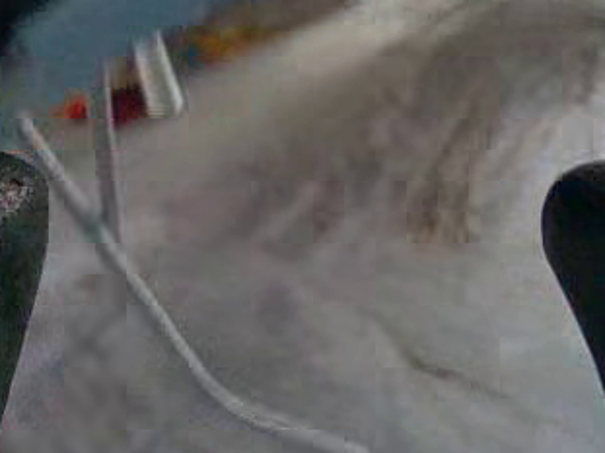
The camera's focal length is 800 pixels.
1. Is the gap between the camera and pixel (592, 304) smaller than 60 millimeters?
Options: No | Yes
No
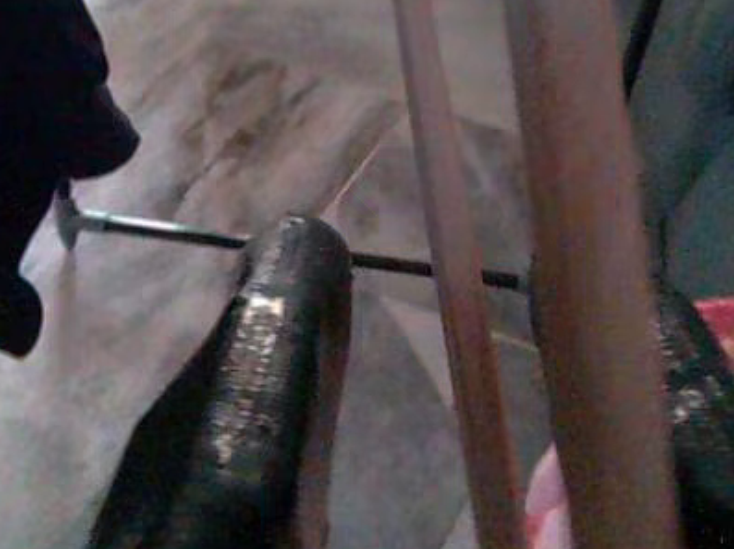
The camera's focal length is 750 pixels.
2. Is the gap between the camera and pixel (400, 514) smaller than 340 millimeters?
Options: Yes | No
No
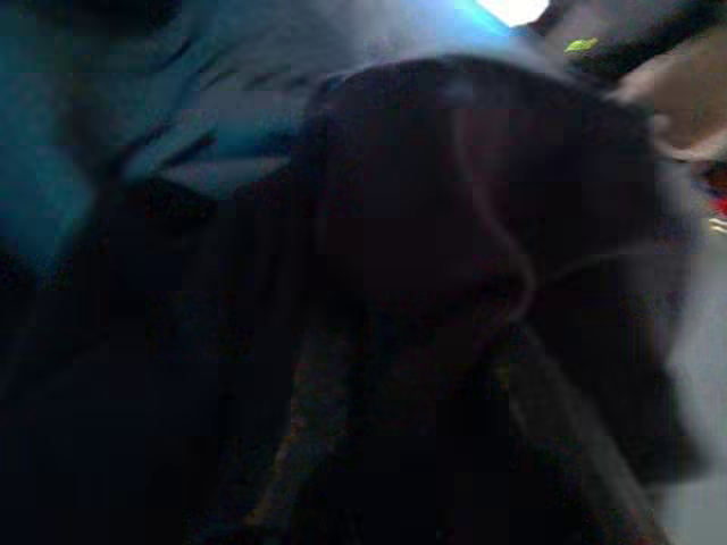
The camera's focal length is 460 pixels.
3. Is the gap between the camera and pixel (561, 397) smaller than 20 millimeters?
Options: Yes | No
No
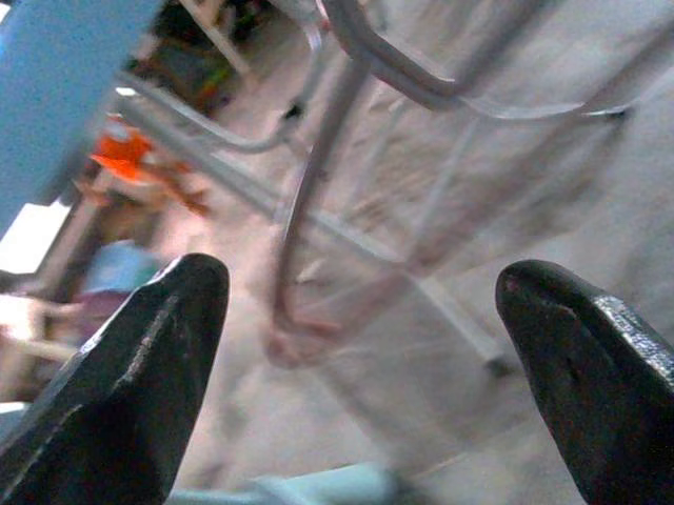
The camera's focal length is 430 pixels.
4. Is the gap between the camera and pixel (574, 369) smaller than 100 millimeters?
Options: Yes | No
Yes
